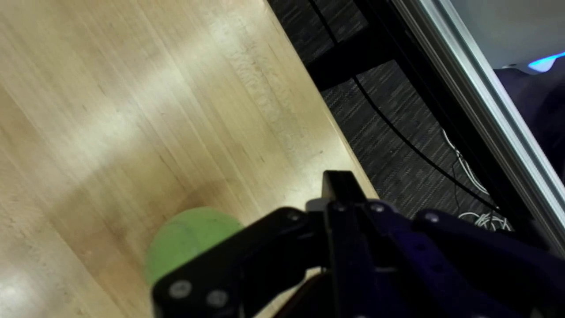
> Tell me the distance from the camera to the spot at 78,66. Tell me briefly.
The depth of the spot at 78,66 is 20.6 cm.
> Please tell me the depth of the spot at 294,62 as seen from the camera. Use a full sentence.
The spot at 294,62 lies at roughly 25.0 cm from the camera.
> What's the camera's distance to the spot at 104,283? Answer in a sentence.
The distance between the camera and the spot at 104,283 comes out to 21.2 cm.
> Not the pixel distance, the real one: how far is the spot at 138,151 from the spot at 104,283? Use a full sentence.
The segment joining the spot at 138,151 and the spot at 104,283 has a length of 8.9 cm.
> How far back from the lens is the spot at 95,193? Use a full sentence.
The estimated depth of the spot at 95,193 from the camera is 21.0 cm.
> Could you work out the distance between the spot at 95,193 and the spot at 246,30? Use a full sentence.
Measured point to point, the spot at 95,193 and the spot at 246,30 are 15.3 cm apart.
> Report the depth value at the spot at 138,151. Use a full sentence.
The camera is separated from the spot at 138,151 by 21.7 cm.
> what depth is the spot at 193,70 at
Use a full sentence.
Looking through the camera, the spot at 193,70 is about 22.7 cm away.
